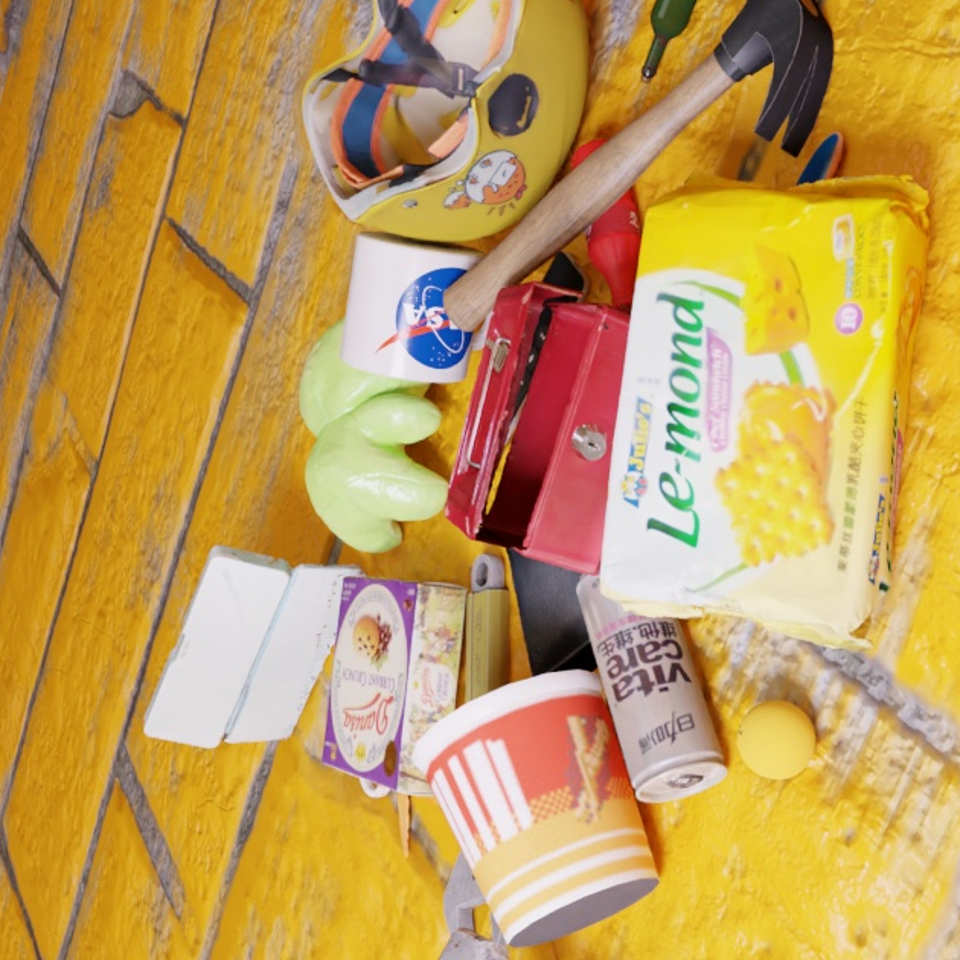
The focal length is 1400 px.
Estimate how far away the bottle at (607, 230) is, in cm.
90.3
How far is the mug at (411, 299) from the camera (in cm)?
99.8
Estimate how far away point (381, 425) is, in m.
1.036
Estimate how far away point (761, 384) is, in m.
0.691
